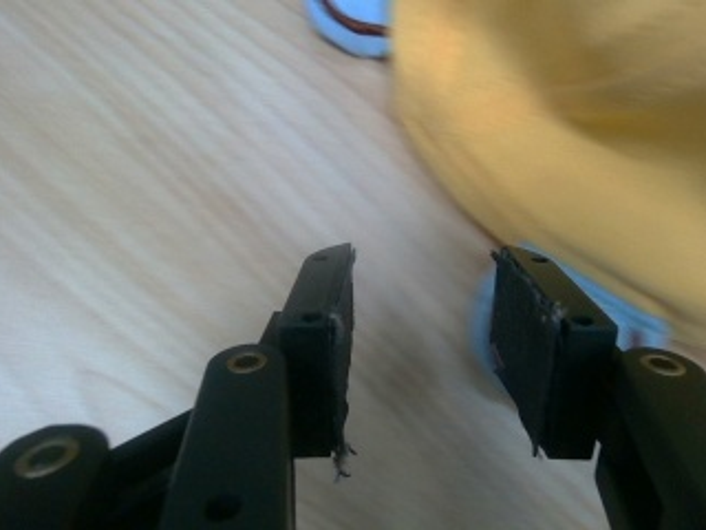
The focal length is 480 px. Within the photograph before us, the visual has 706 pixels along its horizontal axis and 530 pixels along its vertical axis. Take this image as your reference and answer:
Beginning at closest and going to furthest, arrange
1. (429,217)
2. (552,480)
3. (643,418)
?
(643,418)
(552,480)
(429,217)

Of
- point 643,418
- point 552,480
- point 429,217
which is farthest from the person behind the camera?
point 429,217

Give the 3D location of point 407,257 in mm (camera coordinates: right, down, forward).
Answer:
(16, -2, 141)

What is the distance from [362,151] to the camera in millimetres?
151

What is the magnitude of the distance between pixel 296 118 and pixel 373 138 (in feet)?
0.08

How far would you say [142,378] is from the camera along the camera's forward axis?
12.4 centimetres

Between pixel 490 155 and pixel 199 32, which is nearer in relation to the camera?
pixel 490 155

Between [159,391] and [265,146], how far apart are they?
7.6 centimetres

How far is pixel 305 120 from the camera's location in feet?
0.50

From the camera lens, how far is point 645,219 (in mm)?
129

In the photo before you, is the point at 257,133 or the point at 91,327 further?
the point at 257,133

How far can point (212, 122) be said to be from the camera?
0.15 m

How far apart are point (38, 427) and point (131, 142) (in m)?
0.08

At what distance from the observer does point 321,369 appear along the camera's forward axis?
0.244 ft

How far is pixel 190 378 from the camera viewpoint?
0.12 m

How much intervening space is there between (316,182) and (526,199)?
2.41 inches

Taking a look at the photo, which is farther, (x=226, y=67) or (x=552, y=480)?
(x=226, y=67)

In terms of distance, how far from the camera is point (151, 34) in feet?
0.52

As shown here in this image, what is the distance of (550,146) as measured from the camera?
0.14 metres

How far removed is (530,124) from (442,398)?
0.08 m

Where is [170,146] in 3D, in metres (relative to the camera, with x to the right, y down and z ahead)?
(-0.054, -0.035, 0.146)

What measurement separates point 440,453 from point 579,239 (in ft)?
0.22

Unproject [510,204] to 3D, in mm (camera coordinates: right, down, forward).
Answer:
(46, -18, 137)
